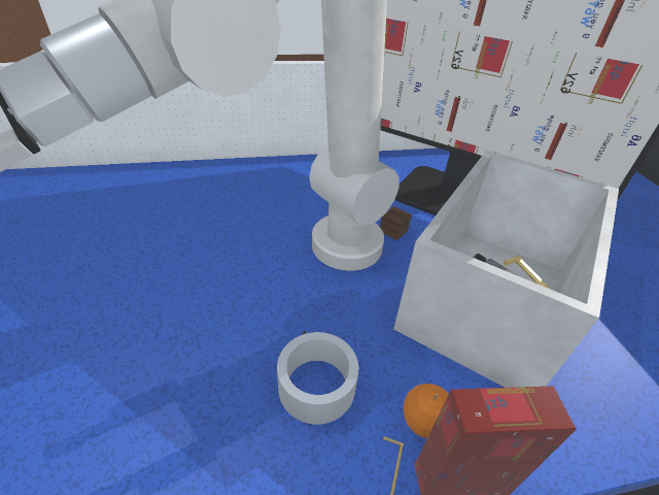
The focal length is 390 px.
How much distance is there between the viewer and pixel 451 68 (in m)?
0.714

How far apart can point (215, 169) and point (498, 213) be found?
0.610 m

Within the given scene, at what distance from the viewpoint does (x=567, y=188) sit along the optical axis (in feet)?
2.022

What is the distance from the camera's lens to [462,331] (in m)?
0.507

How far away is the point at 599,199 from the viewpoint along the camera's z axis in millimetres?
600

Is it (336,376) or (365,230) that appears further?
(365,230)

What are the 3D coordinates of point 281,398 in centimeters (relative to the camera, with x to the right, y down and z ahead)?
(-5.8, 18.4, 47.9)

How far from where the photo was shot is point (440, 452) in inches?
14.16

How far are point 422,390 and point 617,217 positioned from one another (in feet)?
2.212

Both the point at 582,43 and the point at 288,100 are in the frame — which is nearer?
the point at 582,43

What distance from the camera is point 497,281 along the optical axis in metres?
0.437

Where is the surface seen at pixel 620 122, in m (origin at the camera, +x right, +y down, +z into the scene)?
(0.460, -0.198, 0.621)

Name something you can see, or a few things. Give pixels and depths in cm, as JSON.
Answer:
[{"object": "monitor", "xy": [522, 87], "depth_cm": 66.8}, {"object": "box", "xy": [491, 439], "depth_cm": 31.6}, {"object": "block", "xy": [395, 223], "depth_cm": 71.9}]

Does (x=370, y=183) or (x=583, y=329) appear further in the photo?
(x=370, y=183)

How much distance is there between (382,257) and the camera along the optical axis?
702 mm

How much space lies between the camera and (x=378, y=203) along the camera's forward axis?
1.999ft

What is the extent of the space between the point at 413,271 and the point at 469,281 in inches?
2.75

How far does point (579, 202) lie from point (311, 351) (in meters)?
0.476
